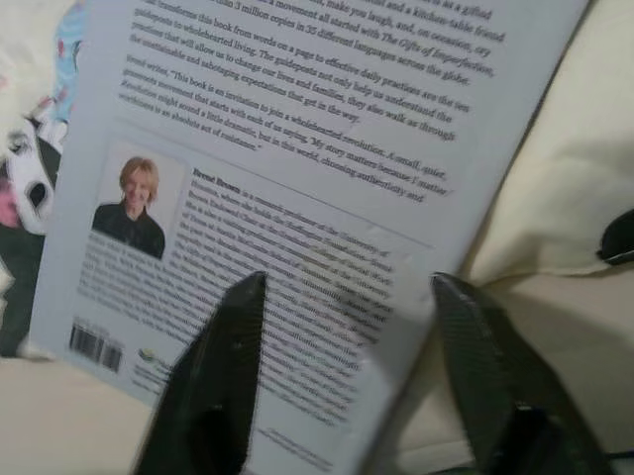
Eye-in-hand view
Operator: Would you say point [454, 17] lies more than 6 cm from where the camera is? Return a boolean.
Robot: True
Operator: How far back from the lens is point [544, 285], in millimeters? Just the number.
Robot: 120
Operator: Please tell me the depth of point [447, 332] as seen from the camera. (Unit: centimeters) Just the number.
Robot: 10.4
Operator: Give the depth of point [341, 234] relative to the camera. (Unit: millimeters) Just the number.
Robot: 127
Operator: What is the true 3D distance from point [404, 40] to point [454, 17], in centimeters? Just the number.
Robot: 1.4
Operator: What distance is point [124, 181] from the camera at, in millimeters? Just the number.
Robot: 152
